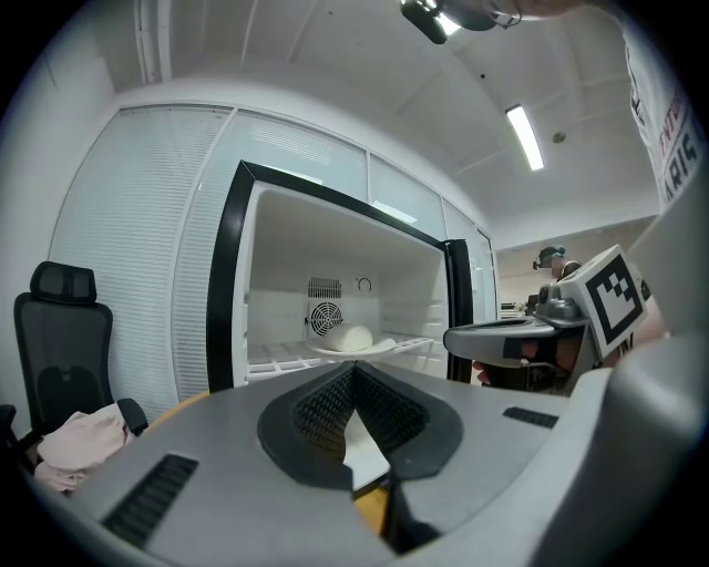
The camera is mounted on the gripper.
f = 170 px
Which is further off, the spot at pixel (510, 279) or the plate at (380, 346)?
spot at pixel (510, 279)
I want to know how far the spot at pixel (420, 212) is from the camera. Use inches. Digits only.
59.1
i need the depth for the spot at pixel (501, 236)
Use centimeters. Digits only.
261.7
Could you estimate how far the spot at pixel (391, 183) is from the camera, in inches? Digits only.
52.7
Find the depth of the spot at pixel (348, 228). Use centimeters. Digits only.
23.2
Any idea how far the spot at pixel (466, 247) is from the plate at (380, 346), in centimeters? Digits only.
28.0
